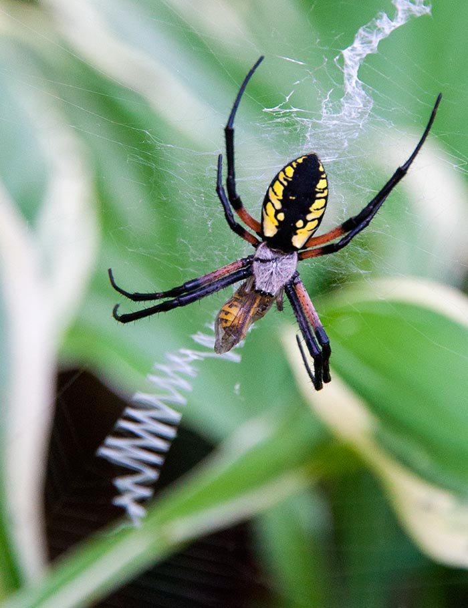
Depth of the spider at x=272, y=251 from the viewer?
Approx. 0.126 metres.

